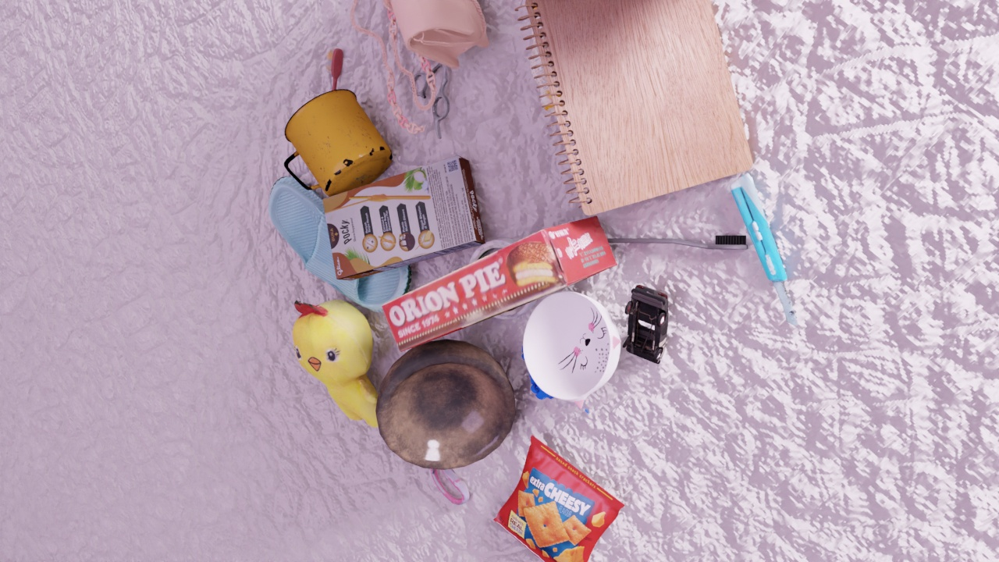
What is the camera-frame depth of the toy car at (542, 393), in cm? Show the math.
Edges: (520, 357), (589, 413)
Actual span parallel to the image plane ≈ 10.3 cm
Apparent span = √((589 − 520)² + (413 − 357)²) = 89 px
Focal length ≈ 720 px
Depth = focal length × actual span ÷ apparent span = 720 × 10.3 ÷ 89 = 83.3 cm
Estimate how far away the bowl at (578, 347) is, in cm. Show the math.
Edges: (573, 291), (573, 402)
Actual span parallel to the image plane ≈ 11.9 cm
Apparent span = 402 − 291 = 111 px
Depth = focal length × actual span ÷ apparent span = 720 × 11.9 ÷ 111 = 77.2 cm
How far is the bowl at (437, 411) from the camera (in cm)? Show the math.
Edges: (376, 404), (516, 404)
Actual span parallel to the image plane ≈ 16.6 cm
Apparent span = 516 − 376 = 140 px
Depth = focal length × actual span ÷ apparent span = 720 × 16.6 ÷ 140 = 85.4 cm
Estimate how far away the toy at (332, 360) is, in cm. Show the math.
Edges: (340, 299), (348, 417)
Actual span parallel to the image plane ≈ 16.2 cm
Apparent span = √((348 − 340)² + (417 − 299)²) = 118 px
Depth = focal length × actual span ÷ apparent span = 720 × 16.2 ÷ 118 = 98.8 cm
